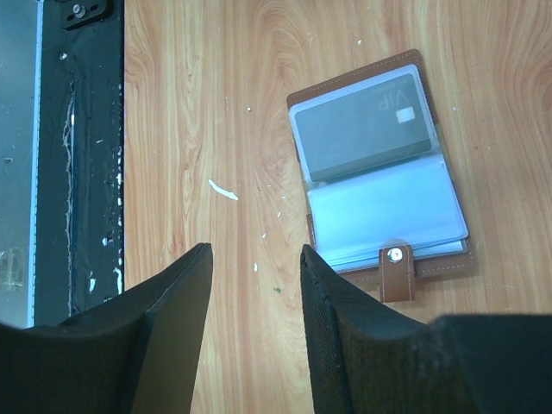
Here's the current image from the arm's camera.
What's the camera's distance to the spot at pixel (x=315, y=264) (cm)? 11.9
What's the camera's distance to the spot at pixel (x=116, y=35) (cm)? 38.7
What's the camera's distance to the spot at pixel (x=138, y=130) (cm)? 36.1
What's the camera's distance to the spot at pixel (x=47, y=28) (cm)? 42.6
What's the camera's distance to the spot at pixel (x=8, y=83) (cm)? 44.4
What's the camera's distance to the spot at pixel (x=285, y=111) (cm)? 30.5
